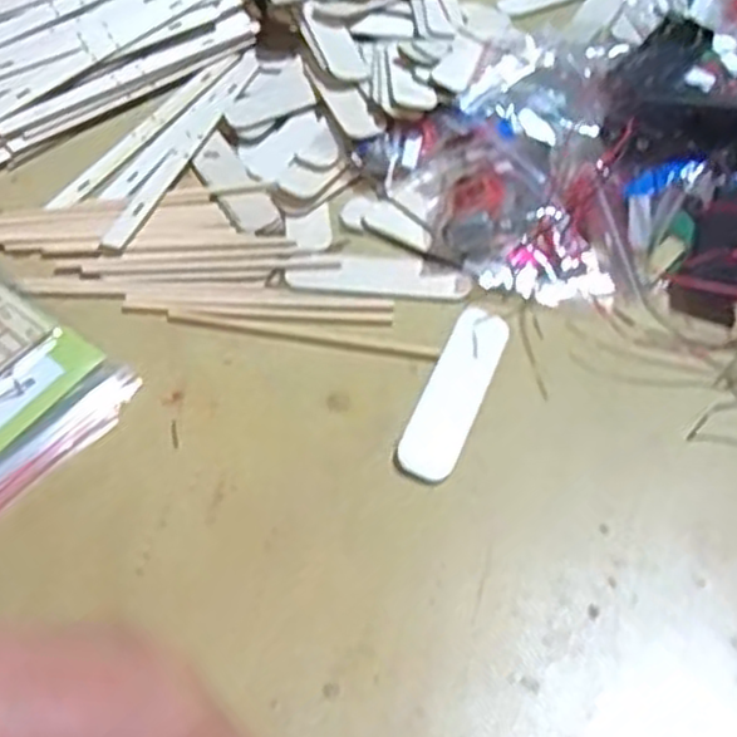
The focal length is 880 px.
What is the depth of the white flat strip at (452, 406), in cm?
44.8
